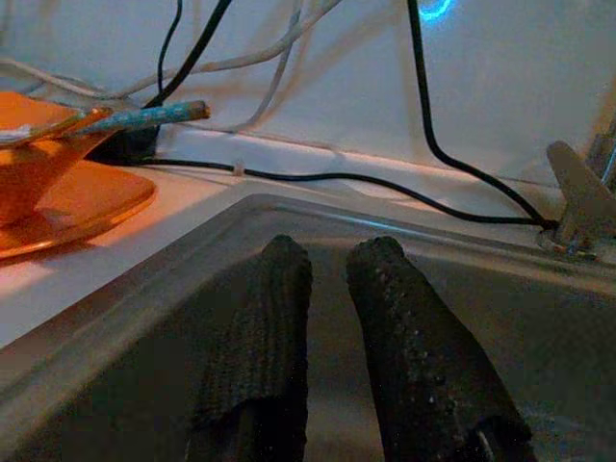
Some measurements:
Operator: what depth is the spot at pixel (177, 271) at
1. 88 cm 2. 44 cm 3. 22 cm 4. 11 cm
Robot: 3
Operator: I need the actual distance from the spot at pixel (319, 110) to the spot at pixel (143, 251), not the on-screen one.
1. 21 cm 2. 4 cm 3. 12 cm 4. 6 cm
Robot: 1
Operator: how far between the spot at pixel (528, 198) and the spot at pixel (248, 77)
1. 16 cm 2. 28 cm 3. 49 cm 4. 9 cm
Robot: 2
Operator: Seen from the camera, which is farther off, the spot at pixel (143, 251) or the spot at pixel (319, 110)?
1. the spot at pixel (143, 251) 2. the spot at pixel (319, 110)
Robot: 2
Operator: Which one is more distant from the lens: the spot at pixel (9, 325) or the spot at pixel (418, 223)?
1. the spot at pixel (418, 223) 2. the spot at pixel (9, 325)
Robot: 1
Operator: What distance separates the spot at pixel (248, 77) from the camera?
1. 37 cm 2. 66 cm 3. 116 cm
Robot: 1
